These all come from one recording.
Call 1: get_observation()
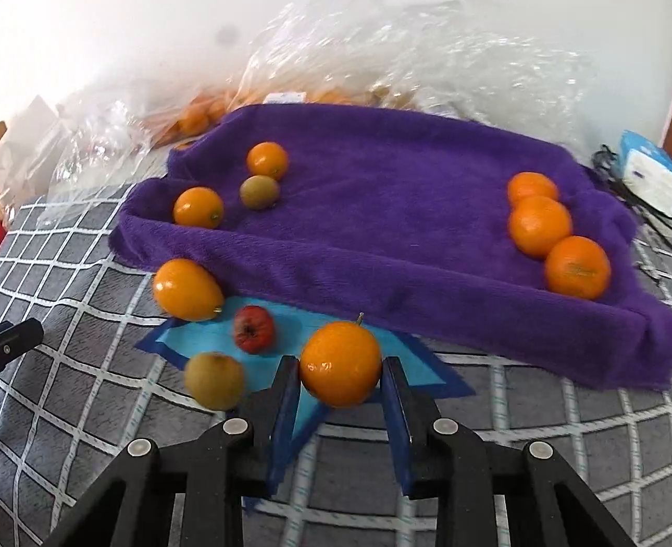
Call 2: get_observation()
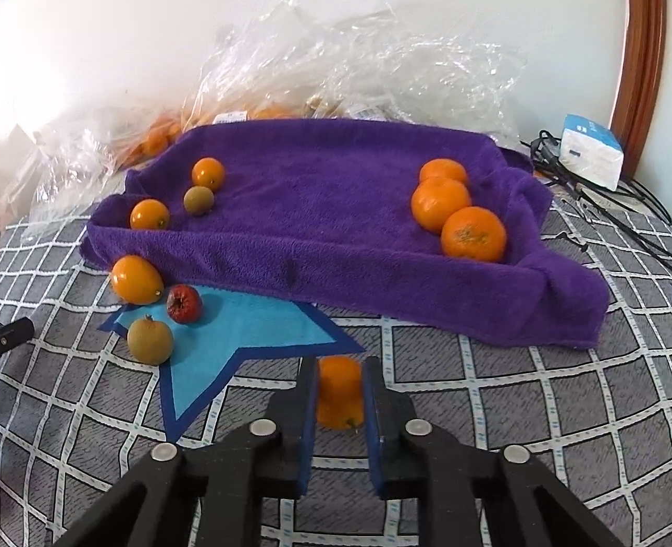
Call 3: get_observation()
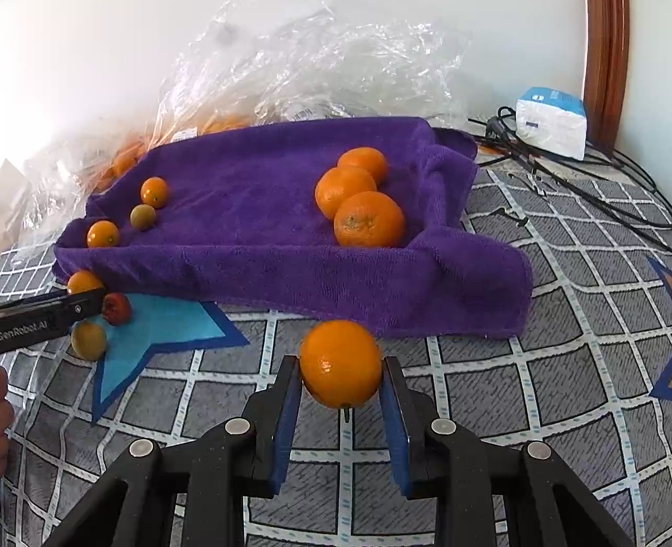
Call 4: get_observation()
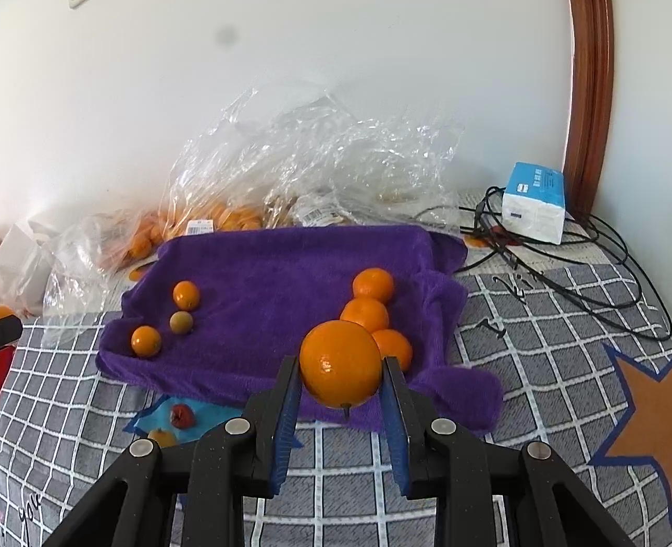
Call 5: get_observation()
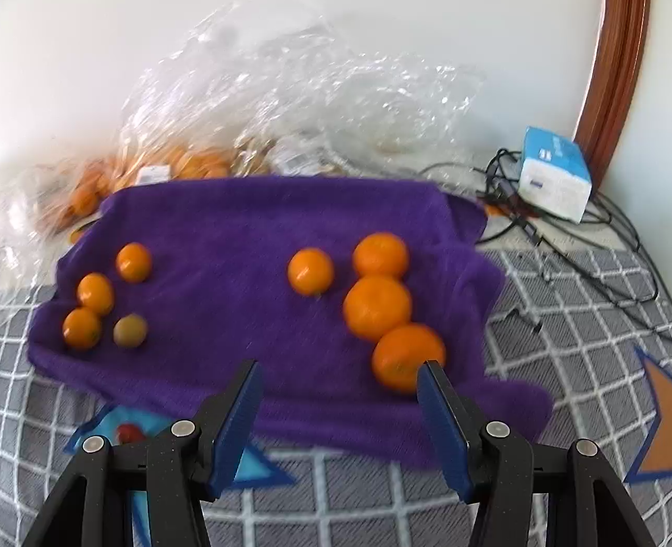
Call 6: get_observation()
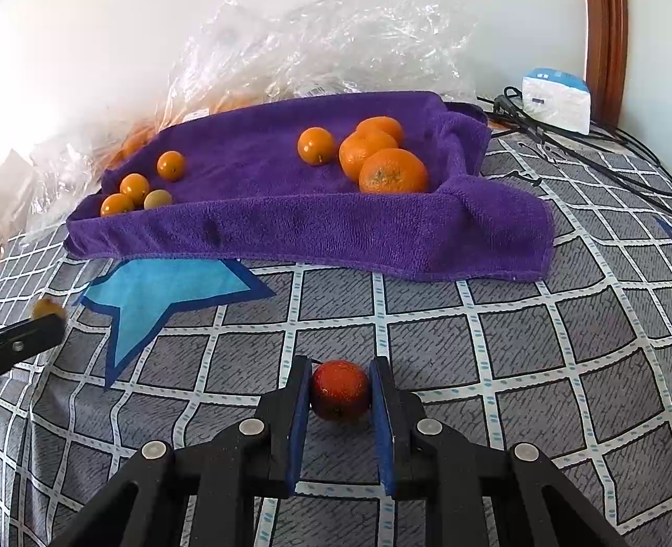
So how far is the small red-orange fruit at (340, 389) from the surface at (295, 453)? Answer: Taking depth into account, the small red-orange fruit at (340, 389) and the surface at (295, 453) are 1.3 inches apart.
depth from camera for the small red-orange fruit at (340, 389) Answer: From the lens, the small red-orange fruit at (340, 389) is about 4.0 inches away.
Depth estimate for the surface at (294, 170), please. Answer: Seen from the camera, the surface at (294, 170) lies at a depth of 10.0 inches.
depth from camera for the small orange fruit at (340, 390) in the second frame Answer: In camera coordinates, the small orange fruit at (340, 390) in the second frame has a depth of 4.2 inches.
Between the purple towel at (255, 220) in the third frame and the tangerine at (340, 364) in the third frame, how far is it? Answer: The tangerine at (340, 364) in the third frame and the purple towel at (255, 220) in the third frame are 6.6 inches apart.
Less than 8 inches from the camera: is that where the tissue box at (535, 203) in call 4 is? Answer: no
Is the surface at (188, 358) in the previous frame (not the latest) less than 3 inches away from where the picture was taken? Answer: no
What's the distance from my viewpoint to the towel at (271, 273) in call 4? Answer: The camera sees the towel at (271, 273) in call 4 at a depth of 14.7 inches.
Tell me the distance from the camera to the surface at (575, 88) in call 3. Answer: The surface at (575, 88) in call 3 is at a depth of 13.9 inches.
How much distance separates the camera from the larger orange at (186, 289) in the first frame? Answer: The camera sees the larger orange at (186, 289) in the first frame at a depth of 5.9 inches.
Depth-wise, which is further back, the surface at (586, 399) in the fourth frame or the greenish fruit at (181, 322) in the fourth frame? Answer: Between the surface at (586, 399) in the fourth frame and the greenish fruit at (181, 322) in the fourth frame, the object deeper in the scene is the greenish fruit at (181, 322) in the fourth frame.
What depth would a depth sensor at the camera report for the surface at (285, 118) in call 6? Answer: As far as I can tell, the surface at (285, 118) in call 6 is 12.5 inches from the camera.
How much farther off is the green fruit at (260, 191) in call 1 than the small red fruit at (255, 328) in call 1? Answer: The camera's distance to the green fruit at (260, 191) in call 1 is greater than its distance to the small red fruit at (255, 328) in call 1 by 2.7 inches.
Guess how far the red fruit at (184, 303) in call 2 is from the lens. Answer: From the lens, the red fruit at (184, 303) in call 2 is about 6.7 inches away.
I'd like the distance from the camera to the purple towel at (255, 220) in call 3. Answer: Measured from the camera, the purple towel at (255, 220) in call 3 is 9.5 inches away.
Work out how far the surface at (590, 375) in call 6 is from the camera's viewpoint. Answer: Measured from the camera, the surface at (590, 375) in call 6 is 4.0 inches away.
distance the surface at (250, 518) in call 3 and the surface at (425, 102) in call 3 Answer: Measured in 3D, the distance from the surface at (250, 518) in call 3 to the surface at (425, 102) in call 3 is 16.7 inches.
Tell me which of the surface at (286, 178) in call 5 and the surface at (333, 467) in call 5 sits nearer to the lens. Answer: The nearer to the camera, of the surface at (286, 178) in call 5 and the surface at (333, 467) in call 5, is the surface at (333, 467) in call 5.
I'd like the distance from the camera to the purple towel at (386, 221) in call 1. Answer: The range from the camera to the purple towel at (386, 221) in call 1 is 8.2 inches.
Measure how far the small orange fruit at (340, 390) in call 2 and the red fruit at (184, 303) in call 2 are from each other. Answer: A string stretched from the small orange fruit at (340, 390) in call 2 to the red fruit at (184, 303) in call 2 would measure 4.4 inches.
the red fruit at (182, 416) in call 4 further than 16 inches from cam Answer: no
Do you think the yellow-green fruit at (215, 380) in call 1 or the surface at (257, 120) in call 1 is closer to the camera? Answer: Depth-wise, of the yellow-green fruit at (215, 380) in call 1 and the surface at (257, 120) in call 1, the nearer is the yellow-green fruit at (215, 380) in call 1.
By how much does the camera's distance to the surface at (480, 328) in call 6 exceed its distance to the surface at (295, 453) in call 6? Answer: Along the optical axis, the surface at (480, 328) in call 6 is offset behind the surface at (295, 453) in call 6 by 2.4 inches.
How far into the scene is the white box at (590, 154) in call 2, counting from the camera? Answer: The estimated depth of the white box at (590, 154) in call 2 from the camera is 11.1 inches.
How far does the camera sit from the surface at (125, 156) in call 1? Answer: The surface at (125, 156) in call 1 has a depth from the camera of 10.7 inches.
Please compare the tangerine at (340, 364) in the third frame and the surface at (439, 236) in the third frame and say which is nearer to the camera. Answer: Measured from the camera, the closer of the tangerine at (340, 364) in the third frame and the surface at (439, 236) in the third frame is the tangerine at (340, 364) in the third frame.
